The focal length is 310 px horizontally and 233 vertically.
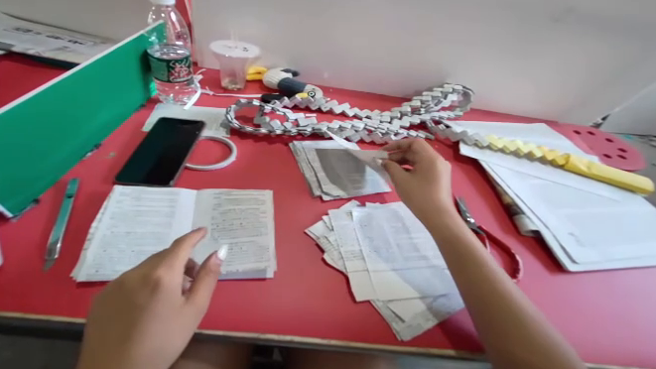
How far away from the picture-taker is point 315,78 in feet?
2.054

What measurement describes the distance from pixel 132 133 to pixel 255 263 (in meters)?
0.321

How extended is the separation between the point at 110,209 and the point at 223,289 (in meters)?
0.172

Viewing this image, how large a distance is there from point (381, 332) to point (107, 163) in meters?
0.416

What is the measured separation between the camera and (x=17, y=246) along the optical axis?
0.994 ft

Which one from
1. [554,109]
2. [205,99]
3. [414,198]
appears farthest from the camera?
[554,109]

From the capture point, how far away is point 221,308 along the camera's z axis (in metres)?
0.318

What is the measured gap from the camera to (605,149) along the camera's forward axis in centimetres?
125.2

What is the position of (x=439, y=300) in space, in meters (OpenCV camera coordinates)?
(0.117, 0.163, 0.377)

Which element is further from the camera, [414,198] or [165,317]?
[414,198]

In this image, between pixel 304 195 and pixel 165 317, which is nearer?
pixel 165 317

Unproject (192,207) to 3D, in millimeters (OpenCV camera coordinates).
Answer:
(-168, 37, 375)

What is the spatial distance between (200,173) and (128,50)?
24.9 centimetres

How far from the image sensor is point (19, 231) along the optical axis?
31.2 cm

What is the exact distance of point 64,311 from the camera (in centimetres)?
28.8

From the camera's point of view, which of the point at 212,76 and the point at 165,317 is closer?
the point at 165,317

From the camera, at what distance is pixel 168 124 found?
58.6cm

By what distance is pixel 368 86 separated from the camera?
65.3 cm

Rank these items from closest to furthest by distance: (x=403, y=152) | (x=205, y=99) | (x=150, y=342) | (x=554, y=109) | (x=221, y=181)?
(x=150, y=342) < (x=403, y=152) < (x=221, y=181) < (x=205, y=99) < (x=554, y=109)

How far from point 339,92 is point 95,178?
0.492 metres

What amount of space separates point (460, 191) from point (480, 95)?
0.356m

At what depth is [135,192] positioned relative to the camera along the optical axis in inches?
14.18

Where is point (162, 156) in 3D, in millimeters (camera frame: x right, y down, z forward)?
(-305, -66, 540)
